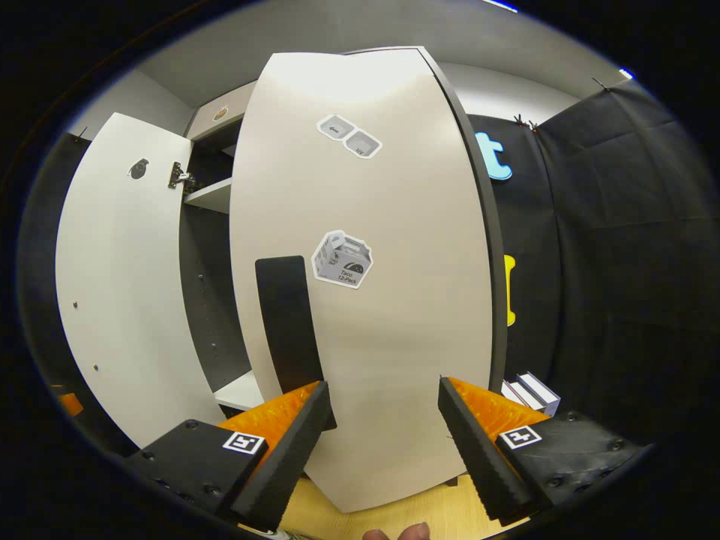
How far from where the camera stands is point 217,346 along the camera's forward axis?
16.49 inches

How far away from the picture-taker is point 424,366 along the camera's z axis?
0.236 meters

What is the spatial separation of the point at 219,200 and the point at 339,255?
1.129ft

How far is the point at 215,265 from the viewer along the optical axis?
457 mm

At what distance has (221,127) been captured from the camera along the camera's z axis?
326 mm

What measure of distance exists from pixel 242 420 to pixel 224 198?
45.3cm

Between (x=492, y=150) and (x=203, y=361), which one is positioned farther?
(x=492, y=150)

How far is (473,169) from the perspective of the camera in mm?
235

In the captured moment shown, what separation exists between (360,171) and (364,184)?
0.018 meters

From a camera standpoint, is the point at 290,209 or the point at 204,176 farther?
the point at 204,176

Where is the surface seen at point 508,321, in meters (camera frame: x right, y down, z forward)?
(0.595, 0.233, 0.810)

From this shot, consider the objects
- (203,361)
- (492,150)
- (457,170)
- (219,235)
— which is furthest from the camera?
(492,150)

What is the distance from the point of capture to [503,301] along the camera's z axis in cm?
23.1

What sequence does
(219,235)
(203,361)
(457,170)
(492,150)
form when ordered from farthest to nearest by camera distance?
(492,150) > (219,235) > (203,361) > (457,170)

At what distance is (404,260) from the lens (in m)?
0.236

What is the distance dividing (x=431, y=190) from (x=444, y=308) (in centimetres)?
14.3

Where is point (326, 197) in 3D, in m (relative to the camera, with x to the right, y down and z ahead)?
(-0.035, -0.085, 0.237)

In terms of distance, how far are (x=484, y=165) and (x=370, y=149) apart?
0.138 m

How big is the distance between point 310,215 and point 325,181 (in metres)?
0.044

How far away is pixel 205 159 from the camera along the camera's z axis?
1.270 ft

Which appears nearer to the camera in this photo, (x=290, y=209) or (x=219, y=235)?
(x=290, y=209)

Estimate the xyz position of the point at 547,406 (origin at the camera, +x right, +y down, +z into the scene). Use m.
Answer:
(0.385, 0.324, 0.304)

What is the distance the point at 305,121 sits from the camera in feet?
0.775
